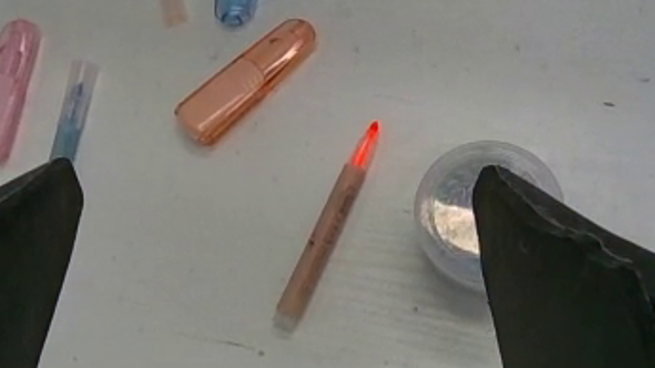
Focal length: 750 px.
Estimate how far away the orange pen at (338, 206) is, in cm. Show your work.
Physical size ≈ 10.7 cm
Opposite edges: (281, 328), (377, 124)
Size in pixels = √((377 - 281)² + (328 - 124)²) = 225 px
Distance = focal length × physical size / size in pixels = 750 × 10.7 / 225 = 35.7 cm
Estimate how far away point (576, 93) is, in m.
0.361
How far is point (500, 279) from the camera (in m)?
0.133
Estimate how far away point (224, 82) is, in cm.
38.3
